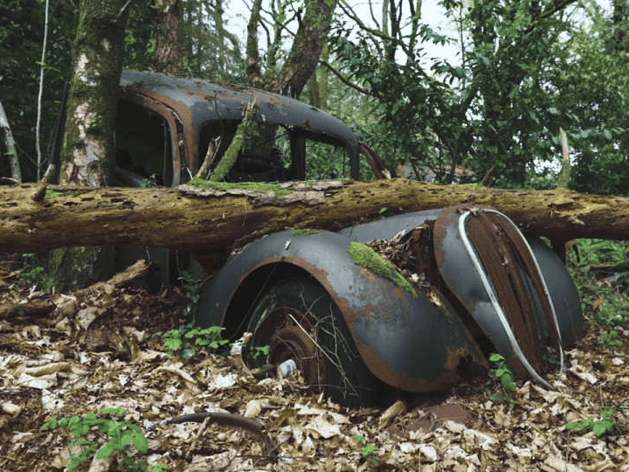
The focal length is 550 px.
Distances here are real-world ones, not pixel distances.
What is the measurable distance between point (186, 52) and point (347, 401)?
8699 mm

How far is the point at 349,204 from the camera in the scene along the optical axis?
11.5 feet

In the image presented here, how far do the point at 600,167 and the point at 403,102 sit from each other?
14.7 ft

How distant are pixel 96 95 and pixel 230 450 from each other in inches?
120

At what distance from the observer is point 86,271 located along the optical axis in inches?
162

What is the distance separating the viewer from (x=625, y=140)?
27.8 feet

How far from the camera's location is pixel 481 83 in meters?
6.18

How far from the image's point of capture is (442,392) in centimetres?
280

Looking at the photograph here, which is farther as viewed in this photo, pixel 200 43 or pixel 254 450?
pixel 200 43

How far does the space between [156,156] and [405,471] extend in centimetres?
298

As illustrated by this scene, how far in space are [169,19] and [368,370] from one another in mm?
8004

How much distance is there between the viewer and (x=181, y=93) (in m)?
3.93

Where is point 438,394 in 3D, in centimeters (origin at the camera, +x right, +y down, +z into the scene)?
(63, 81, 279)

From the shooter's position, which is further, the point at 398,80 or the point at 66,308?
the point at 398,80

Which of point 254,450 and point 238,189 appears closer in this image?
point 254,450

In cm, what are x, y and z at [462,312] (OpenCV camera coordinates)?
(76, 39, 282)

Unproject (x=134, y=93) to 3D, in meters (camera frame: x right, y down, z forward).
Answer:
(-1.35, -1.08, 4.24)

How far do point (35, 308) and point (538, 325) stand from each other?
306cm

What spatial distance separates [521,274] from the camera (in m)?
3.00

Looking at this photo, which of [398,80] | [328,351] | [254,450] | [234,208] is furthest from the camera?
[398,80]

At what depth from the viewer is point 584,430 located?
100 inches

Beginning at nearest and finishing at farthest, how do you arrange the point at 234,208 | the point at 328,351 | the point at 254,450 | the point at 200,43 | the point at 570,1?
the point at 254,450, the point at 328,351, the point at 234,208, the point at 570,1, the point at 200,43

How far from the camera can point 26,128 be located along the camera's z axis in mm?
6885
